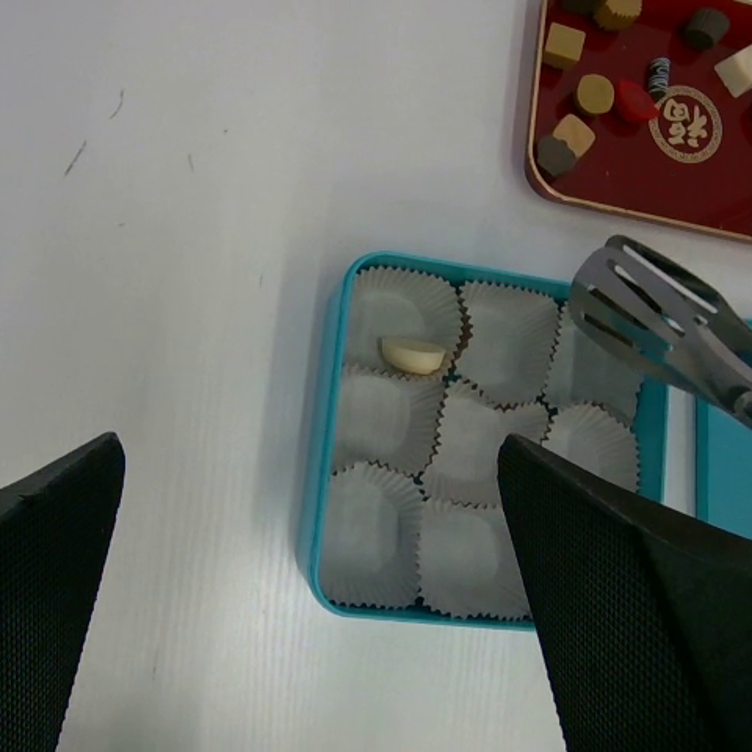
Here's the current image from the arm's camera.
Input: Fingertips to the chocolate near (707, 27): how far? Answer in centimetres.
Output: 44.1 cm
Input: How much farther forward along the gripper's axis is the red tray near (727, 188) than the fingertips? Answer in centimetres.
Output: 27.7 cm
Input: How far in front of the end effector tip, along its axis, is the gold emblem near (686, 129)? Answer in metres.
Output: 0.308 m
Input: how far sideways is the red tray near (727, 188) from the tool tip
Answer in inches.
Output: Right by 10.9 in
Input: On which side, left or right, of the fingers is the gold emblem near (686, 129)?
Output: Right
